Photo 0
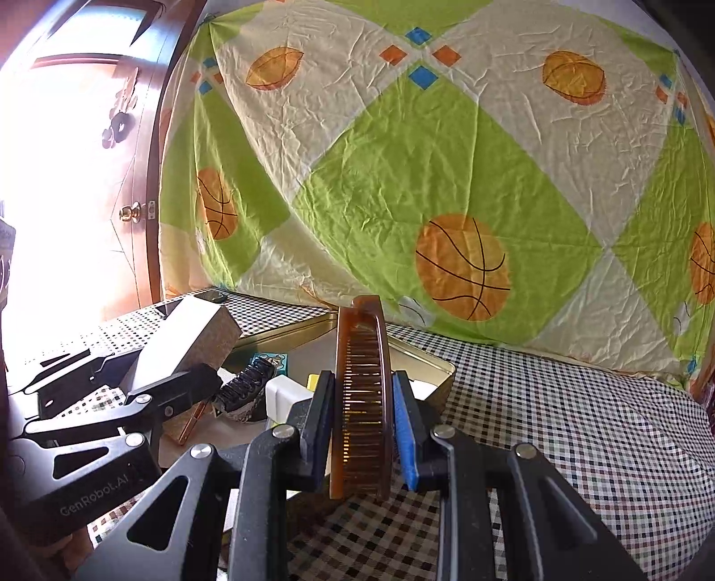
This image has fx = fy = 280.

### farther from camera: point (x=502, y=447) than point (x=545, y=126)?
No

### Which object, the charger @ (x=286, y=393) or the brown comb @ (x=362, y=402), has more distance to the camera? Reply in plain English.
Farther: the charger

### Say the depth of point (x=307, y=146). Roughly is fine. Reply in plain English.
Around 41cm.

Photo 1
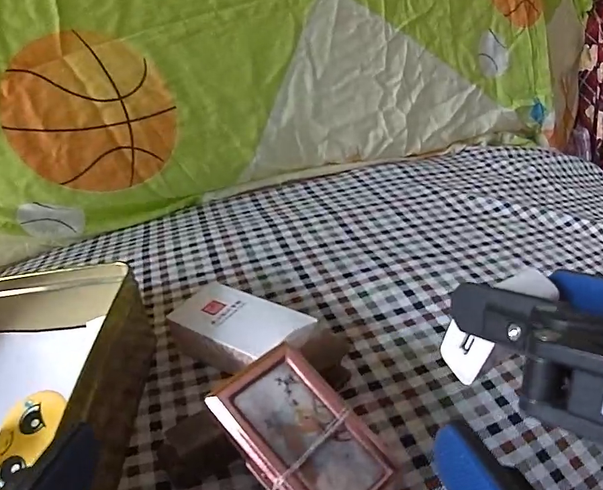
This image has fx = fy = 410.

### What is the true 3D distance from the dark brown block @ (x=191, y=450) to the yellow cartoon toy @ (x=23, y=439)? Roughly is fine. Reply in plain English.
Around 7cm.

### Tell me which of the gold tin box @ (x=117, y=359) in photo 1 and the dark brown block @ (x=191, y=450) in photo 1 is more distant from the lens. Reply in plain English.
The gold tin box is farther.

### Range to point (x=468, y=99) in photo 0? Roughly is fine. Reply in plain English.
Roughly 30cm.

